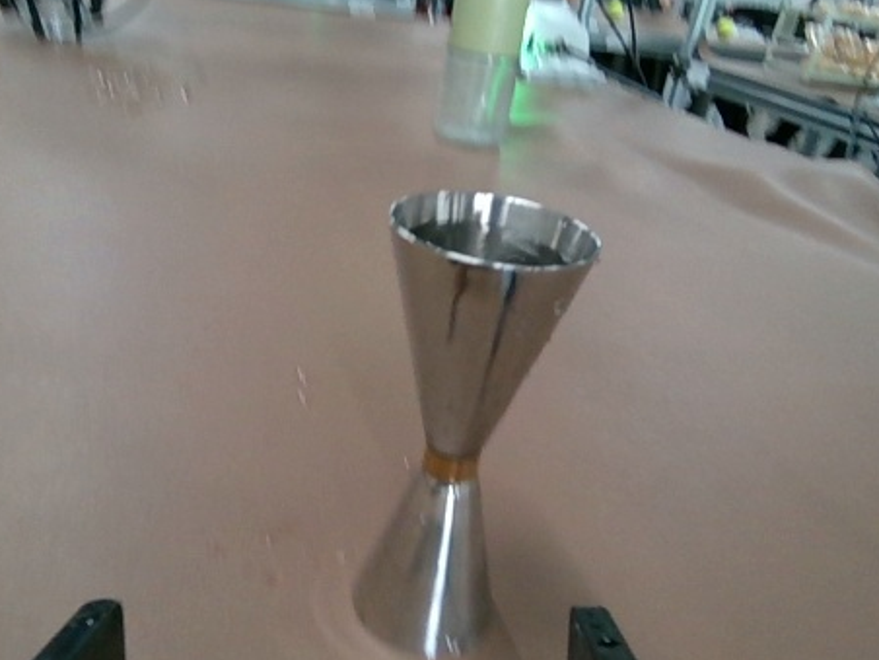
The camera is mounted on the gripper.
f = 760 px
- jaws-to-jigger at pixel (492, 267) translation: Right: 29 millimetres; up: 76 millimetres; back: 8 millimetres.
